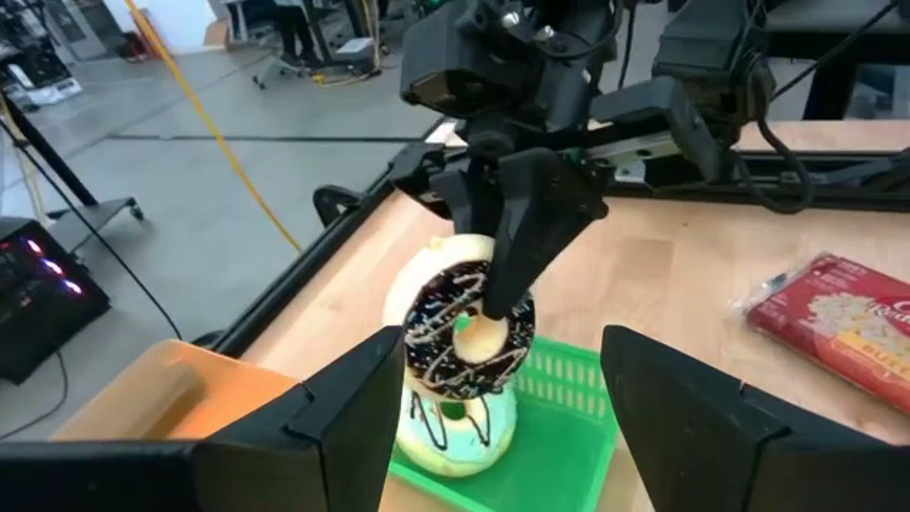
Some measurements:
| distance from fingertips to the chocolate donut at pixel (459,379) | 0.113 meters |
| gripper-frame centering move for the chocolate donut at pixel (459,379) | left 0.010 meters, down 0.070 meters |
